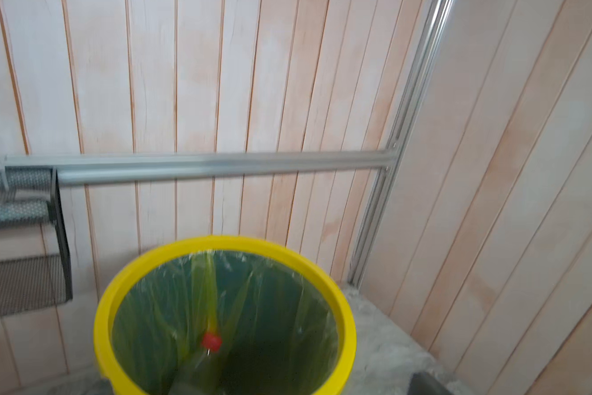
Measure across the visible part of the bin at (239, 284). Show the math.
Actual span ≈ 23.4 cm
Opposite edges: (97, 358), (354, 355)
Apparent span = √((354 - 97)² + (358 - 355)²) = 257 px
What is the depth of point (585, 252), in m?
0.527
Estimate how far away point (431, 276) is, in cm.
76.3
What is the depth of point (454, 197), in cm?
69.3
